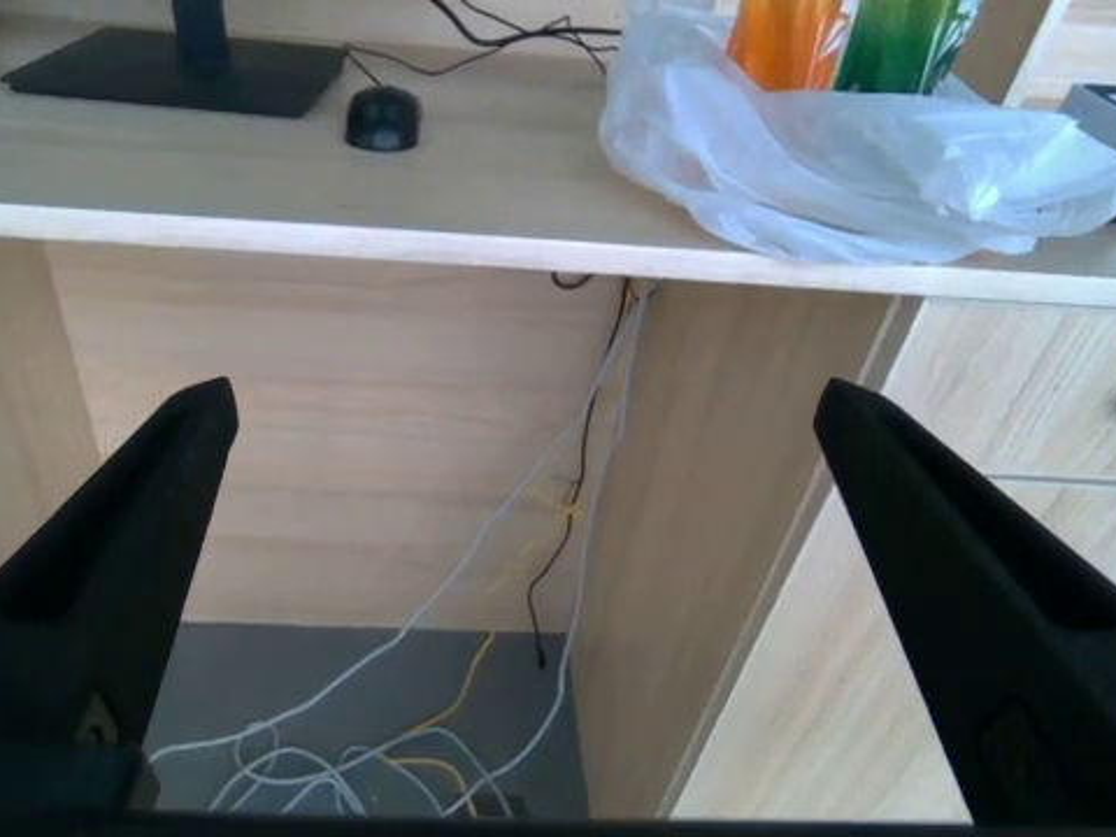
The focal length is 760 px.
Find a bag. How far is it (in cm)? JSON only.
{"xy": [866, 177], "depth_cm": 36.5}
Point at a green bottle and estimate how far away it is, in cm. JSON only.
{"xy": [907, 36], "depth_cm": 43.7}
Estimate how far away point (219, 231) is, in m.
0.392
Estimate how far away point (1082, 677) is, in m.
0.074
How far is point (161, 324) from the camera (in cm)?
96.6
